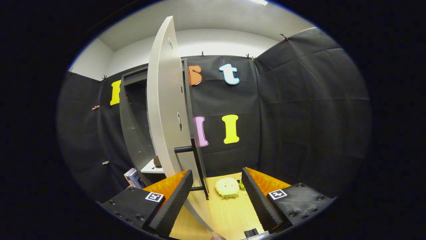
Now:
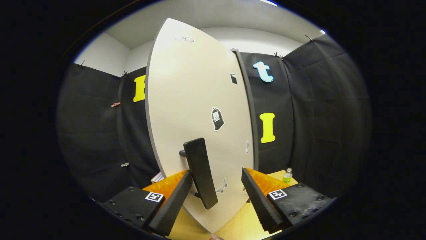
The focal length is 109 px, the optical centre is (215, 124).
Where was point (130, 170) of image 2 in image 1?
[110, 167]
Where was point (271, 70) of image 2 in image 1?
[239, 72]
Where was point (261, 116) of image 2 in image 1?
[223, 118]
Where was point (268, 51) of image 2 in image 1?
[240, 53]
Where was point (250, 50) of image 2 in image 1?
[220, 53]
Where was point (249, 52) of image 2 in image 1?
[218, 55]
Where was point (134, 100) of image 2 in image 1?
[111, 103]
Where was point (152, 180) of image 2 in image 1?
[125, 175]
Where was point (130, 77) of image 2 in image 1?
[108, 82]
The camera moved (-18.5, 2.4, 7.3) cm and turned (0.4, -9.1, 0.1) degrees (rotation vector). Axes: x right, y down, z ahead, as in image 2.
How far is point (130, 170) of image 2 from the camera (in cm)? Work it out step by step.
Same point in image 1: (110, 167)
Lens distortion: too large to triangulate
Estimated depth ≈ 79.2 cm
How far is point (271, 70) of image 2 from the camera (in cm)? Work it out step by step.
Same point in image 1: (239, 72)
Lens distortion: too large to triangulate
Estimated depth ≈ 95.0 cm
